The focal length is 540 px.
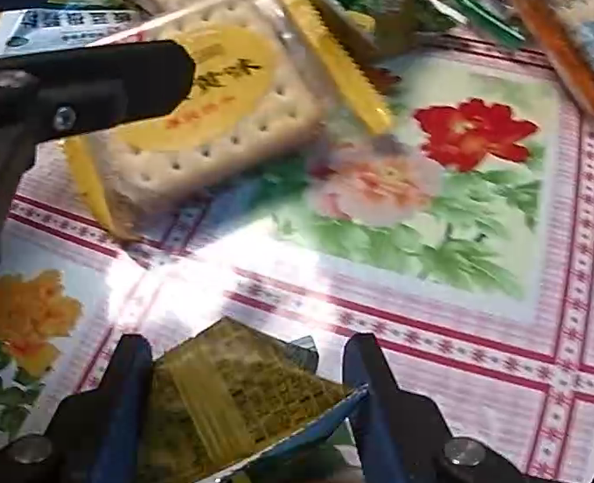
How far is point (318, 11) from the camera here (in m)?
0.176

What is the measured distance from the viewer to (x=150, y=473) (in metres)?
0.092

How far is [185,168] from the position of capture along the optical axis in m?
0.156

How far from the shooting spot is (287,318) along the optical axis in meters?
0.144

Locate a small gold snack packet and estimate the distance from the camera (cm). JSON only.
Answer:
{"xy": [228, 409], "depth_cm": 9.9}

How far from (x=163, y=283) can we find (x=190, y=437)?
6.7cm

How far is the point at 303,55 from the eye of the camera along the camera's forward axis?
169 millimetres

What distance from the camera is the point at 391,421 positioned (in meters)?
0.089

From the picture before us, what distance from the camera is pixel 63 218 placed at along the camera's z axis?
0.175 m

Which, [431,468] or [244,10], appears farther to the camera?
[244,10]

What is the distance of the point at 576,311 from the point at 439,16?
0.387 ft

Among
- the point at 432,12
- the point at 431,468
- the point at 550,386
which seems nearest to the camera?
the point at 431,468

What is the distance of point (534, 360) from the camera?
0.127m

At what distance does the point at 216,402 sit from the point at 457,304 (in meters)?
0.072

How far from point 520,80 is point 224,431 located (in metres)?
0.157

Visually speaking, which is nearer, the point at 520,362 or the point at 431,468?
the point at 431,468

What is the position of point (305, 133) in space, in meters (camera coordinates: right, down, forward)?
(0.003, -0.033, 0.164)

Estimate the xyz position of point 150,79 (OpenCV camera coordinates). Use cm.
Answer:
(-3.1, -3.5, 11.0)
